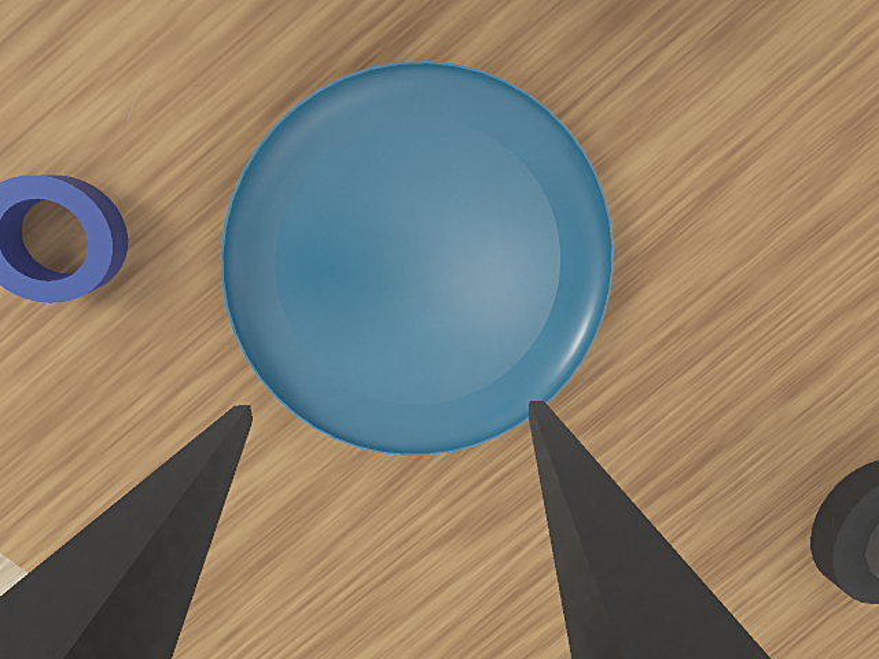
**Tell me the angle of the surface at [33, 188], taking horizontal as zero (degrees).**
0 degrees

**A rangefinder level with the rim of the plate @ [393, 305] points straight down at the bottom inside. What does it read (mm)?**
14 mm

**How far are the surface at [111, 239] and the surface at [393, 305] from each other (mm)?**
119 mm

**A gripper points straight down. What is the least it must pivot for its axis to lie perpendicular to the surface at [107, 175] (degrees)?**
0 degrees

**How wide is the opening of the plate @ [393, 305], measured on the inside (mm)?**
174 mm

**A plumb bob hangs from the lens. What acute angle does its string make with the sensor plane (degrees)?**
72 degrees

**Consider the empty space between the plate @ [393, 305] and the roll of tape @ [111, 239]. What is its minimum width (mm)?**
40 mm

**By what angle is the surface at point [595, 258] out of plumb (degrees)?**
54 degrees

